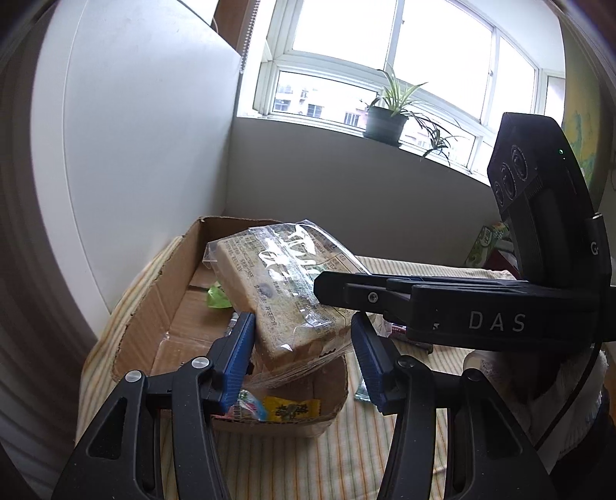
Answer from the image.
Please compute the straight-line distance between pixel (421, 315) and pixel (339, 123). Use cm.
152.2 centimetres
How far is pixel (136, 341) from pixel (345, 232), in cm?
77.5 centimetres
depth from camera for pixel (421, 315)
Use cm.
6.4 centimetres
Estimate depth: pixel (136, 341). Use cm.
15.0 centimetres
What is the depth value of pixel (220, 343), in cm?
8.8 centimetres
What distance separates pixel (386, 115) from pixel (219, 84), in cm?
51.1 centimetres
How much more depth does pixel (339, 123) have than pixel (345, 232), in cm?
46.0 centimetres
